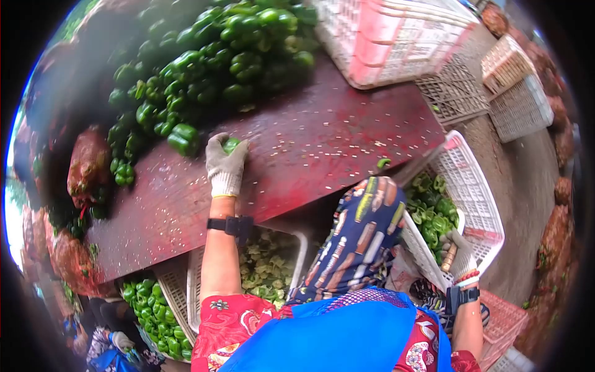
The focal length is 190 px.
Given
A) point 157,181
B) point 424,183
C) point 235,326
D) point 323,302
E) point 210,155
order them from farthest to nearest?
point 424,183
point 157,181
point 210,155
point 323,302
point 235,326

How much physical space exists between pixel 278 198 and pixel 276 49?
14.67 inches

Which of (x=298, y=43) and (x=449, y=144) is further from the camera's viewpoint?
(x=449, y=144)

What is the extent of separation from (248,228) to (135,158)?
52.9 cm

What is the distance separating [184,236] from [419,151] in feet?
2.177

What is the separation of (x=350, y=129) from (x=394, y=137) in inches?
4.49

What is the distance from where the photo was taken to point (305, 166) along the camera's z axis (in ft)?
1.427

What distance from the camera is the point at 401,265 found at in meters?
0.677

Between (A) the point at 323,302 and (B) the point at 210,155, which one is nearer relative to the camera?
(A) the point at 323,302

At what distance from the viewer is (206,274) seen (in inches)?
12.03

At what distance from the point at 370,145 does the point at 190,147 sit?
447 millimetres

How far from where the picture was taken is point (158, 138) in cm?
48.9

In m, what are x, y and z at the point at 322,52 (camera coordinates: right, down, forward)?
(0.078, -0.420, 0.438)

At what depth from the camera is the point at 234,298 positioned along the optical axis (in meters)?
0.273

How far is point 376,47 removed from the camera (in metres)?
0.271

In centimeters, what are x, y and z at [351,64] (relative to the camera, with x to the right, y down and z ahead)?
(13.2, -31.5, 36.3)

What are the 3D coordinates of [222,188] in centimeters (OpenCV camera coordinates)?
(-14.4, -1.5, 35.7)

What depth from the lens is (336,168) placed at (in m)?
0.425

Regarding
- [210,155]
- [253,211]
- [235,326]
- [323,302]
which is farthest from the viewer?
[253,211]

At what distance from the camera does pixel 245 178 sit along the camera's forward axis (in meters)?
0.450

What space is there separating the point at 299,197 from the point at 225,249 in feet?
0.640

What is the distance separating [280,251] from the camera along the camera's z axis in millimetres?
697
